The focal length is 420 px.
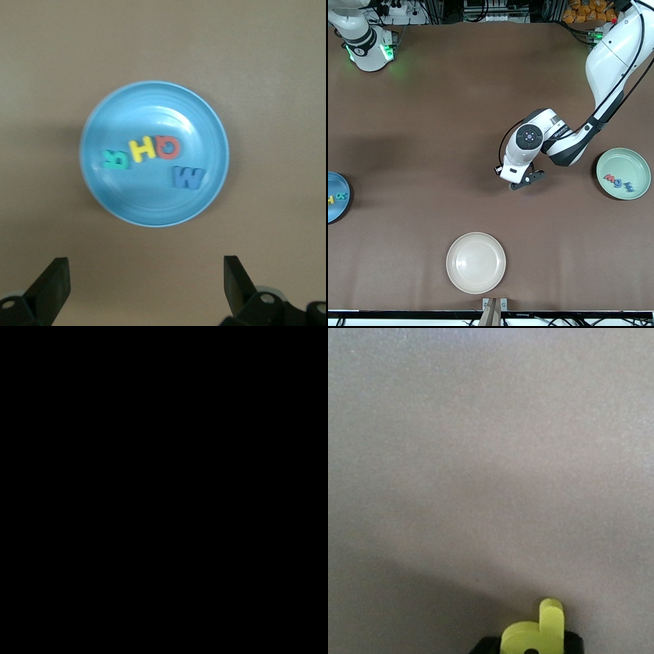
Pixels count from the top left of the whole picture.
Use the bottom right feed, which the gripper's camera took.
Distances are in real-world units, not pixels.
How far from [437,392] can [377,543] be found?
0.179ft

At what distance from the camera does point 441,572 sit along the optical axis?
0.488ft

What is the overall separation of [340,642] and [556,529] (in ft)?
0.29

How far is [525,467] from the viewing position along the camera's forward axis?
0.14 meters

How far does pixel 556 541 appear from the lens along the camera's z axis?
0.14 meters

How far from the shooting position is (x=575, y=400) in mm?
133

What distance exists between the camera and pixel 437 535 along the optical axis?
146mm

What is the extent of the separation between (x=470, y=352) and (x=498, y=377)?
0.45 inches

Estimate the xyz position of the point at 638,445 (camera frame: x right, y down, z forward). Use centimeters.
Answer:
(4.9, -1.5, 13.4)

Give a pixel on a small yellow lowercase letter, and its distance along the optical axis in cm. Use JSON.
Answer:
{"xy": [534, 644], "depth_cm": 14.1}

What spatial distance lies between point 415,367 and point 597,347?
0.187 ft

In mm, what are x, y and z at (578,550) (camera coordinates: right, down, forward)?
(31, 21, 143)

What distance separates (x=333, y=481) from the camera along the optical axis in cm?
14.5

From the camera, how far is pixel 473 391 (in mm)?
136

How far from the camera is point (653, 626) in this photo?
14.7cm
